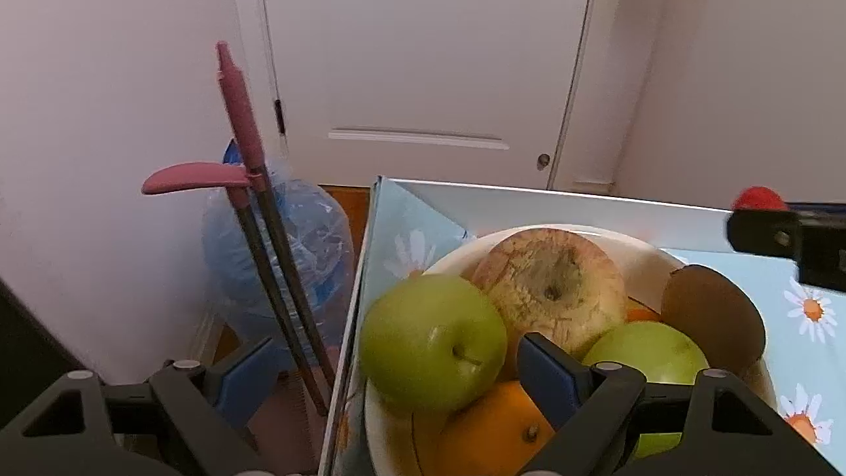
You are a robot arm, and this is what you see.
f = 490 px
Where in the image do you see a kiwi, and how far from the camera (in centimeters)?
(712, 316), 19.2 centimetres
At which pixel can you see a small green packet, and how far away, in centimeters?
There isn't a small green packet in this view.
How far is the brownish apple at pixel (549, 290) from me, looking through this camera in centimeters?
19.2 centimetres
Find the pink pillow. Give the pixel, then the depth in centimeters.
I don't see the pink pillow anywhere in the frame.
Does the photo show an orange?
Yep
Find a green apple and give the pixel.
(431, 342)
